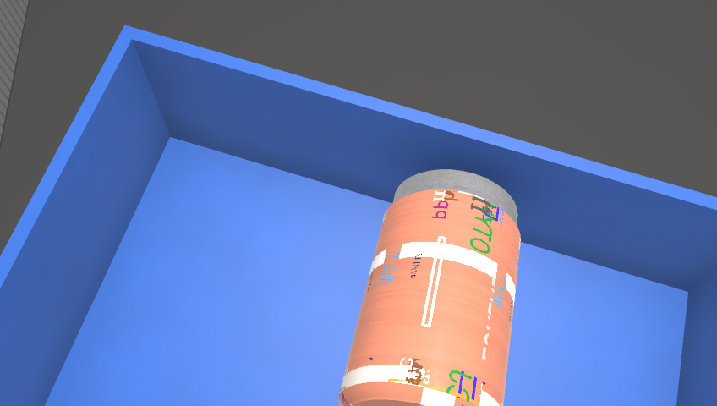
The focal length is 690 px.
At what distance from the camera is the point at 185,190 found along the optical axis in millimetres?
484

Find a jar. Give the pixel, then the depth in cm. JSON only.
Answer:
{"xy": [438, 297], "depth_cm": 34.0}

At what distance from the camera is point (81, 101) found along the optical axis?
20.12 inches

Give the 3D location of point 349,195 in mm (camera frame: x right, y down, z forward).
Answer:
(-6, -5, 491)

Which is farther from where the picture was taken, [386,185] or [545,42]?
[545,42]

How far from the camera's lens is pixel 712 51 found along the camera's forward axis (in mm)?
568

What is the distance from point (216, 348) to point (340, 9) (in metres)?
0.29

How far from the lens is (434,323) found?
13.04 inches

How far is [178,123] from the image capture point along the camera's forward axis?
0.48 m

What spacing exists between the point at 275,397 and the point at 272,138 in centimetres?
16.7

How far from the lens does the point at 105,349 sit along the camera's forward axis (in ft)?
1.44

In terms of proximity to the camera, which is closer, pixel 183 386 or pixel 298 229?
pixel 183 386

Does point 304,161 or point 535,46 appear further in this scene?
point 535,46

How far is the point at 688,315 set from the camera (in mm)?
469

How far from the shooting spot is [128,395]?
428 millimetres

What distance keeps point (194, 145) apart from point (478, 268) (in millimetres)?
245

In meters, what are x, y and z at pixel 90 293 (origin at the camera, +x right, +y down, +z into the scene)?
(-0.172, 0.058, 0.442)

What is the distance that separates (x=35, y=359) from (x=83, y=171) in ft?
0.37
